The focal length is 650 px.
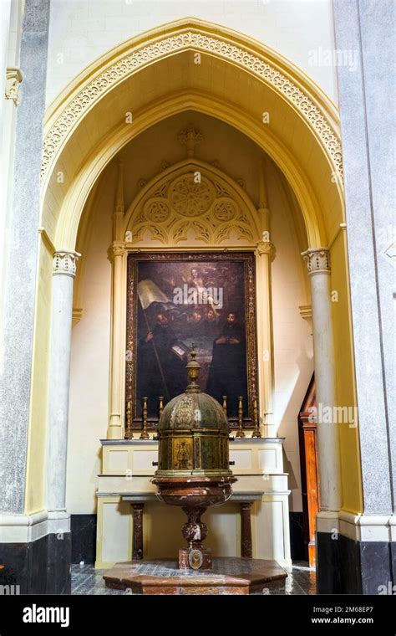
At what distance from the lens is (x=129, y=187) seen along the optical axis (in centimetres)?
981

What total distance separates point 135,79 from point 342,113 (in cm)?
219

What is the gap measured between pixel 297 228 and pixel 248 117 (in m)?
2.39

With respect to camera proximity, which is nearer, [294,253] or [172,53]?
[172,53]

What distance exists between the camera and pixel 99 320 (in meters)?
9.39

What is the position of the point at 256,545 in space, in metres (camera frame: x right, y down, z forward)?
(0.74, 2.86, 8.26)

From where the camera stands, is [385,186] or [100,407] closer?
[385,186]

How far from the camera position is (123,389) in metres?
9.05

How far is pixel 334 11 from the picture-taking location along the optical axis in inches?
265

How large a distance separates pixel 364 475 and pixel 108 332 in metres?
4.68

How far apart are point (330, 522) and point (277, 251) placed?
4.39 m

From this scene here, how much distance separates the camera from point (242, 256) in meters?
9.52

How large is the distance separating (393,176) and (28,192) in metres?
3.45

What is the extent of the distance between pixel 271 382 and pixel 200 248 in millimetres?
2203

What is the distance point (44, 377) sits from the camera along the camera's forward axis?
651 cm

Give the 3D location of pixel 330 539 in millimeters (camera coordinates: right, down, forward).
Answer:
(1270, 2119, 6277)

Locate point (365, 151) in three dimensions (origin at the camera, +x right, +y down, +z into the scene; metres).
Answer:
(1.62, -1.60, 6.33)

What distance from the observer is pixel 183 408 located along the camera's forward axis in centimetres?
703

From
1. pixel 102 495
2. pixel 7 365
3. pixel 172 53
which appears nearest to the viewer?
pixel 7 365

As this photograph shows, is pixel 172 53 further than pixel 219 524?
No

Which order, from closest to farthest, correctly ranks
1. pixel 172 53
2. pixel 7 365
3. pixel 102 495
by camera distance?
pixel 7 365, pixel 172 53, pixel 102 495

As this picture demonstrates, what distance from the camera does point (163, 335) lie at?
30.3ft

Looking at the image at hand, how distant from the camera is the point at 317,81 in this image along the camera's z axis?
21.8ft
